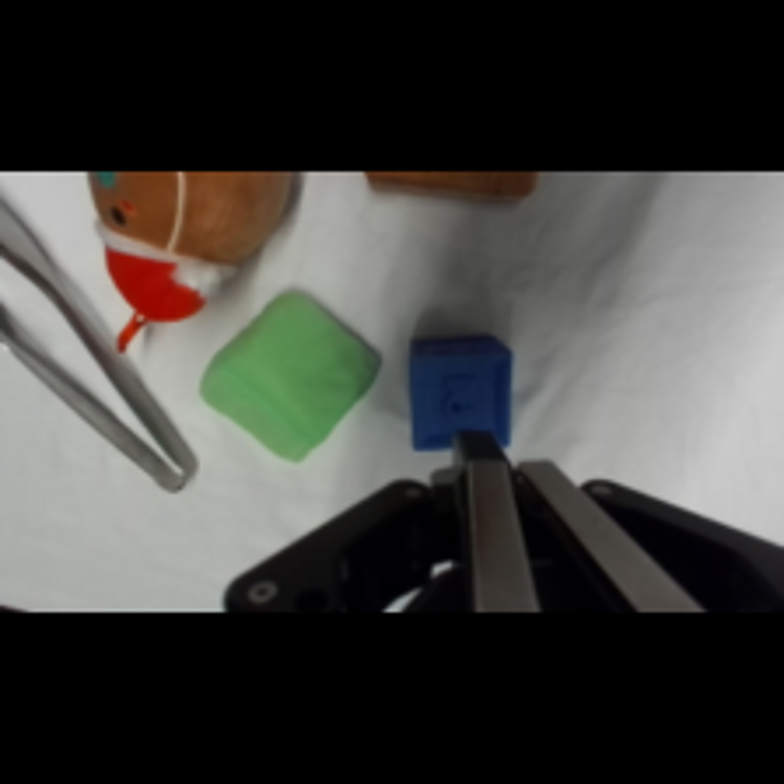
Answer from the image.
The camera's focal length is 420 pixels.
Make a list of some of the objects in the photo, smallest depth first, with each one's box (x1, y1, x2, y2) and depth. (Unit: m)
- brown plush toy: [91, 172, 294, 350], 0.201 m
- blue cube: [410, 336, 514, 452], 0.235 m
- green block: [203, 294, 382, 462], 0.247 m
- metal tongs: [0, 203, 196, 494], 0.262 m

